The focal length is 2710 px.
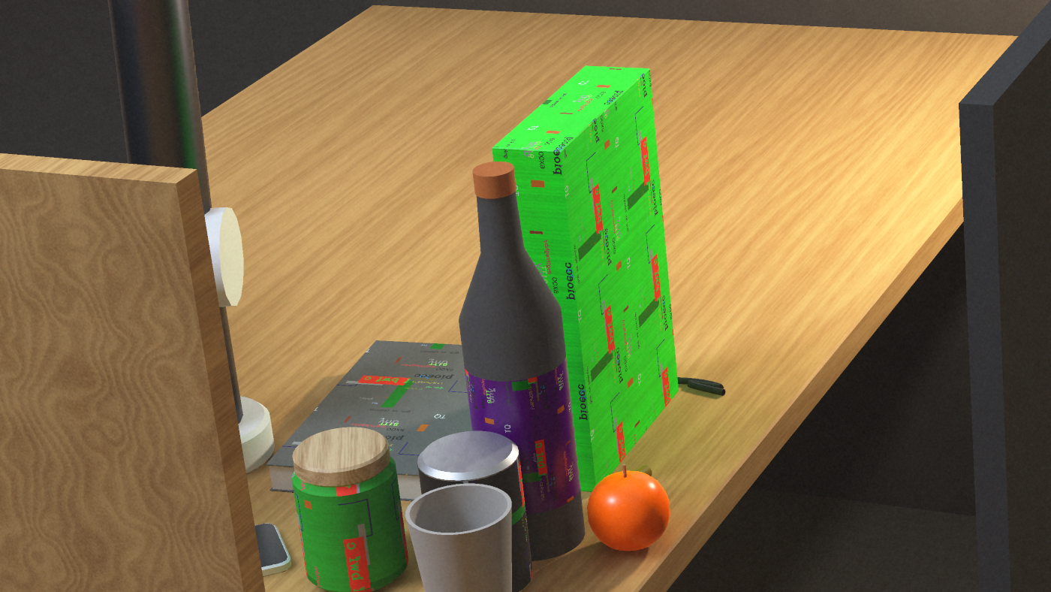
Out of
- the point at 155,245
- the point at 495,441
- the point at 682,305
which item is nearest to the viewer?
the point at 155,245

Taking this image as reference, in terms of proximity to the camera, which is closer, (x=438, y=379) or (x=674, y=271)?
(x=438, y=379)

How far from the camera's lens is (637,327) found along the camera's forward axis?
7.132 feet

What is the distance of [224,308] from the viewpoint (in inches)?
86.30

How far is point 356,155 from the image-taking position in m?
2.88

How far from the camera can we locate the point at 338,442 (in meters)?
2.01

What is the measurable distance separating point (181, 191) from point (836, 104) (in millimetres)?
1590

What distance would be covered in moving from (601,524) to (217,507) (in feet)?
1.99

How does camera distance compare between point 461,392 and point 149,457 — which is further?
point 461,392

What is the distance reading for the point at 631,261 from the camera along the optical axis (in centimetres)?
215.2

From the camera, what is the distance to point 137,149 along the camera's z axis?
212.8 cm

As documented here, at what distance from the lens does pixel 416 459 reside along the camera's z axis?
2151 millimetres

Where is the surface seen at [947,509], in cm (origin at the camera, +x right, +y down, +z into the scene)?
(51.5, 26.1, 330.2)

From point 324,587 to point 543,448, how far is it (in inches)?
7.63

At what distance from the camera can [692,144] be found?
2805 millimetres

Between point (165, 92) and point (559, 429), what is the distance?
416mm

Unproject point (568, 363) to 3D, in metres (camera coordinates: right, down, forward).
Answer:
(0.033, 0.052, 2.080)
